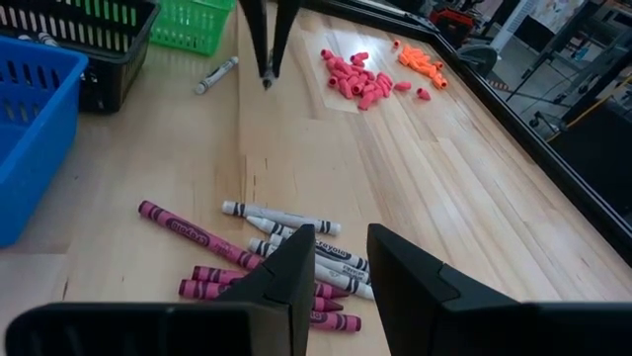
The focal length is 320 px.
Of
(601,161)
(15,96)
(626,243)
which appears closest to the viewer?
(15,96)

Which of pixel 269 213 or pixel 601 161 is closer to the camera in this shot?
pixel 269 213

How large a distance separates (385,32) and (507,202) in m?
0.417

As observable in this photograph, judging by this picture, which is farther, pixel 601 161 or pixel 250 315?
pixel 601 161

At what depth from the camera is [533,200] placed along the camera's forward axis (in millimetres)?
353

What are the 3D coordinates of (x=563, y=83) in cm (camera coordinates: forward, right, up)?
(321.0, 252.1, 96.6)

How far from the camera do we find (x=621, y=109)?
177.7 centimetres

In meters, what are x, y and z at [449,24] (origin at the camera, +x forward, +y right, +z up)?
(3.268, 1.393, 1.589)

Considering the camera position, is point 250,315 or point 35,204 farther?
point 35,204

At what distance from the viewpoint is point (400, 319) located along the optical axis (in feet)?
0.254

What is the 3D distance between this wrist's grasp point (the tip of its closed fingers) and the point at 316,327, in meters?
0.094

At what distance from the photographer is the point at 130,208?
193 millimetres

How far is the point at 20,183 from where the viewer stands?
14.6 cm

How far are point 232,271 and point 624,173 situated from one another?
2272 millimetres

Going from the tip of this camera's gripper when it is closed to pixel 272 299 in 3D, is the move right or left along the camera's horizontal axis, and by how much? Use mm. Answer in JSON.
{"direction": "left", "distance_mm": 18}

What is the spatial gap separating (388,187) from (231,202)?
0.142 meters

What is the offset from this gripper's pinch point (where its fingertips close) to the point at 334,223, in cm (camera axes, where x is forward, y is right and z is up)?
(11.7, 0.4, -1.3)

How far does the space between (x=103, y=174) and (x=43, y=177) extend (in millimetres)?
32

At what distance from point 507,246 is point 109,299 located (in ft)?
0.983

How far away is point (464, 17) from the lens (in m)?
3.218

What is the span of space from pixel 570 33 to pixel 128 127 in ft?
13.467

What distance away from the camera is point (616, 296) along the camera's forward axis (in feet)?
0.925

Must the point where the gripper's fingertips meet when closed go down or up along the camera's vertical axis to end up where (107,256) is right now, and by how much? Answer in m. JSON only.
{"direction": "down", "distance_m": 0.023}

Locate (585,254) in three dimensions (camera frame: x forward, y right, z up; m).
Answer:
(0.311, 0.266, -0.074)

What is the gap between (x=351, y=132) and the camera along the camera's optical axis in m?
0.330

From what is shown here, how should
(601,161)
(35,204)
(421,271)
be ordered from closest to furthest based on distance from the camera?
(421,271), (35,204), (601,161)

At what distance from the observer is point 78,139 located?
0.215m
